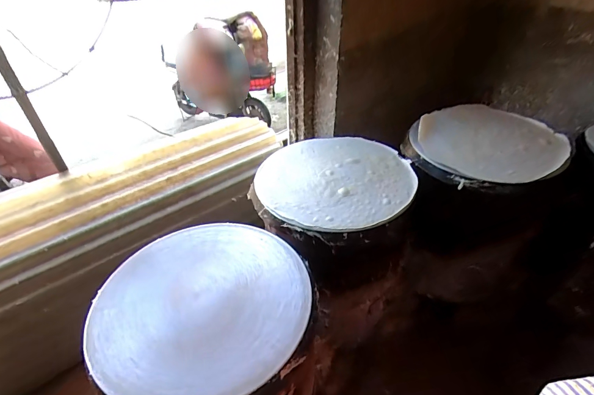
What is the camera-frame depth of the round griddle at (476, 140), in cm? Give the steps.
Edge pixels: (401, 149), (570, 140)
Real size across the line of sight ≈ 43.1 cm
Apparent size = √((570 - 401)² + (149 - 140)²) = 169 px
Focal length ≈ 350 px
Depth = focal length · real size / apparent size = 350 · 43.1 / 169 = 89.3 cm
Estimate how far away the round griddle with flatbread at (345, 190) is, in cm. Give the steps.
Edge pixels: (254, 190), (418, 179)
Real size across the line of sight ≈ 38.2 cm
Apparent size = √((418 - 254)² + (190 - 179)²) = 164 px
Depth = focal length · real size / apparent size = 350 · 38.2 / 164 = 81.5 cm
